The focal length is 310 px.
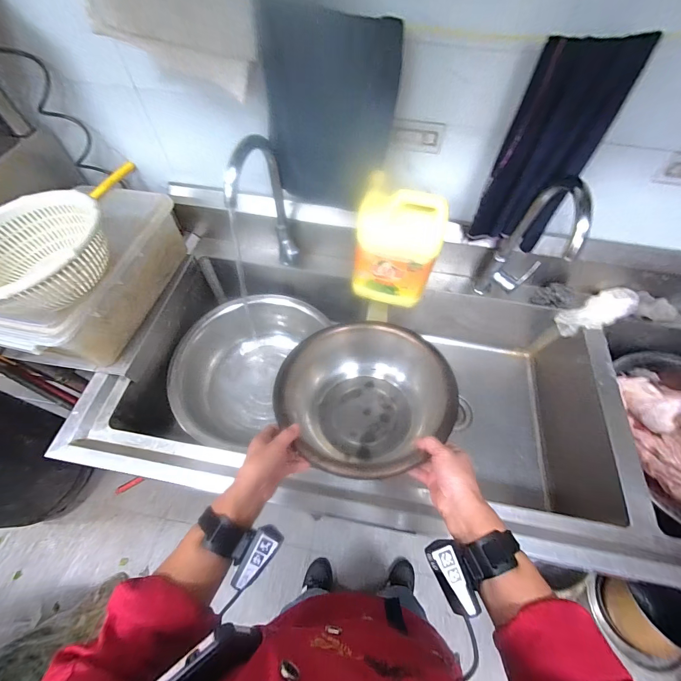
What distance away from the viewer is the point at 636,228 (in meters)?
0.781

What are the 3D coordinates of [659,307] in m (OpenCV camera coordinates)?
(0.851, -0.089, 0.836)

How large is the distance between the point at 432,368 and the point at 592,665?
1.240ft

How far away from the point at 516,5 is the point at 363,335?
627 millimetres

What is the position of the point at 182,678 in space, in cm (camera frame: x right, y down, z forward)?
(-11.0, 23.6, 21.9)

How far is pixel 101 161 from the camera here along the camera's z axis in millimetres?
841

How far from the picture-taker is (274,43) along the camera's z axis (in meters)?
0.512

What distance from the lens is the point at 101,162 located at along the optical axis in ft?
2.762

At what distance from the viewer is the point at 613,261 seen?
2.708 feet

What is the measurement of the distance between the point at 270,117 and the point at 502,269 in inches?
25.38

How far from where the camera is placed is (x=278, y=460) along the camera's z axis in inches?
17.24

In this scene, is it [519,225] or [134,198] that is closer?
[519,225]

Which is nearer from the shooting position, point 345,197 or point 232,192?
point 232,192

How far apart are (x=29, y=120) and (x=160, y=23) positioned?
50.9 cm

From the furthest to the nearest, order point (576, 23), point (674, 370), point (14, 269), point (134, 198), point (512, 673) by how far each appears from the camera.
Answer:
1. point (674, 370)
2. point (134, 198)
3. point (14, 269)
4. point (576, 23)
5. point (512, 673)

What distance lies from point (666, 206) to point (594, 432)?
0.547 m

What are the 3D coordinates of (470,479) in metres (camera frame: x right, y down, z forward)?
(0.166, 0.177, 0.400)

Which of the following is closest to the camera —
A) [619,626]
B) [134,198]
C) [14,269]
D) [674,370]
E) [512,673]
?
[512,673]

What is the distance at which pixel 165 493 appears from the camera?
4.391 ft

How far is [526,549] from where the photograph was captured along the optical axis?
2.003 feet

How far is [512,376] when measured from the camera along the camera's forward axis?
3.345 feet

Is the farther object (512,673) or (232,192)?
(232,192)

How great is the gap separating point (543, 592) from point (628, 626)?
1240 millimetres
